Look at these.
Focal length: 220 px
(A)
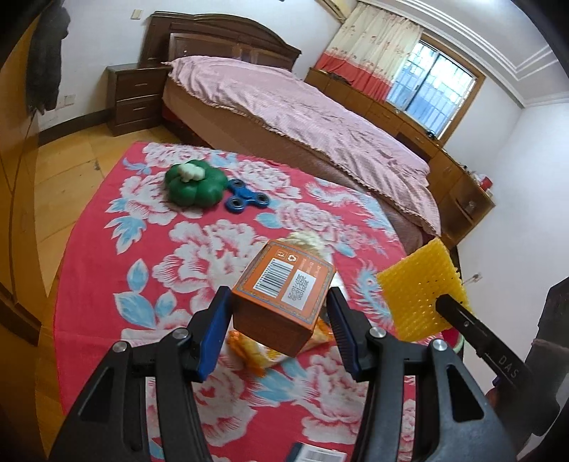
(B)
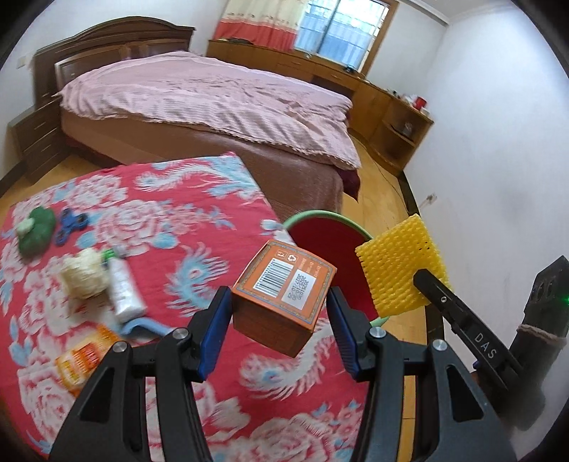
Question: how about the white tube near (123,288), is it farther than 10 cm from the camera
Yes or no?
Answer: yes

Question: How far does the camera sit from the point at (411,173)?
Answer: 187.1 cm

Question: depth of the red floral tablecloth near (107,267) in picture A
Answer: 17.5 cm

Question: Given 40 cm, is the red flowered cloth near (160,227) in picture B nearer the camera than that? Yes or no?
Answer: yes

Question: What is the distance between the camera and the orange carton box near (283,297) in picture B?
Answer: 10.4 cm

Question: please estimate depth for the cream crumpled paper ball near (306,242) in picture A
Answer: 22.4 cm

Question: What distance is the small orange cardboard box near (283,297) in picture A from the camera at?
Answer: 10.3 cm

